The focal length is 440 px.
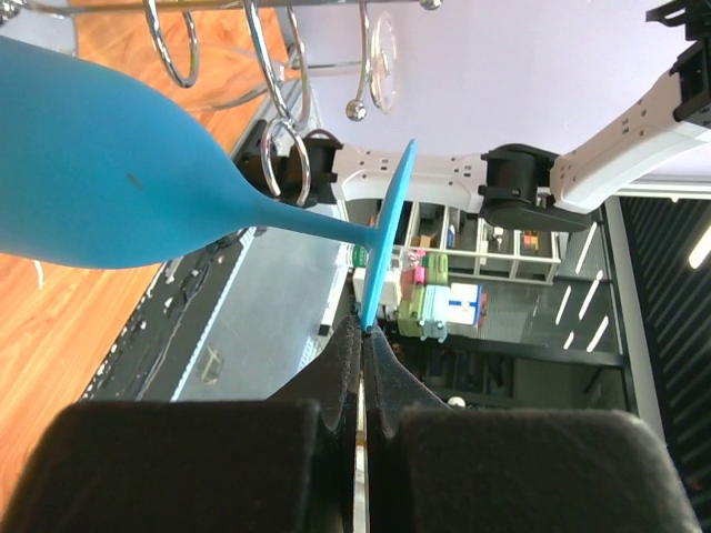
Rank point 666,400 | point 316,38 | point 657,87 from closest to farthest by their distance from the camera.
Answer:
point 657,87, point 316,38, point 666,400

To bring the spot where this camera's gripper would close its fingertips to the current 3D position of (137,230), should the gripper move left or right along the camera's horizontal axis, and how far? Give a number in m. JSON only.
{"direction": "left", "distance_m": 0.066}

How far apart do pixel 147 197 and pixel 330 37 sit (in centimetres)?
75.2

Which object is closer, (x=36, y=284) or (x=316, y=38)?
(x=36, y=284)

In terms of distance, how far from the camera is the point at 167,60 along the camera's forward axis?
236 mm

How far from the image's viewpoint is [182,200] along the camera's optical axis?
0.129 m

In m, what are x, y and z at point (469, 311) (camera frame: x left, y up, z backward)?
(-1.031, -0.396, -4.188)

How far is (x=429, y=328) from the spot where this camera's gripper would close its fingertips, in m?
4.182

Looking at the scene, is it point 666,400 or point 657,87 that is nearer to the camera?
point 657,87

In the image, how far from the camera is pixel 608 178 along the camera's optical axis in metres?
0.445

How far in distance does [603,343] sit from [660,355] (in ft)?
1.552

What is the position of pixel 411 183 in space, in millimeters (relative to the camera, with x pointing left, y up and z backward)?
(-62, 109, -547)

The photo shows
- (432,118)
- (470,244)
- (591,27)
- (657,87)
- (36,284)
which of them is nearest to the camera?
(36,284)

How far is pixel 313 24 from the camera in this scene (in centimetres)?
75.3

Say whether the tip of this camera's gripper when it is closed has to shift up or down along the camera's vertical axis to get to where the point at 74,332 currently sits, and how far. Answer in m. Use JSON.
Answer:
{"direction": "down", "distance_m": 0.037}

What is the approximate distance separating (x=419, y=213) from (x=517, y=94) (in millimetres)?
4015

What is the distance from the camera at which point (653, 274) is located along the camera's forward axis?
404.8 cm

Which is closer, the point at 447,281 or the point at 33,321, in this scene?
the point at 33,321

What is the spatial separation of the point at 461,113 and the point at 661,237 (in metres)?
4.147

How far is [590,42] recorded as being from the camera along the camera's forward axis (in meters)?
0.673

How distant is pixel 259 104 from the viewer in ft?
2.178

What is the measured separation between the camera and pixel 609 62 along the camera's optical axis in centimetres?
69.1

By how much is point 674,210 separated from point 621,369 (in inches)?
60.63

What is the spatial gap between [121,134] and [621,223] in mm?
5292

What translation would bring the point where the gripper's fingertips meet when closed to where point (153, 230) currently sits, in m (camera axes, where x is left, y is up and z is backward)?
(0.062, 0.030, 0.020)

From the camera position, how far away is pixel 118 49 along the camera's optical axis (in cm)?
40.3

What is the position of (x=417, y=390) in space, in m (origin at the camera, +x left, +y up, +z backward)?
(-0.011, -0.024, -0.086)
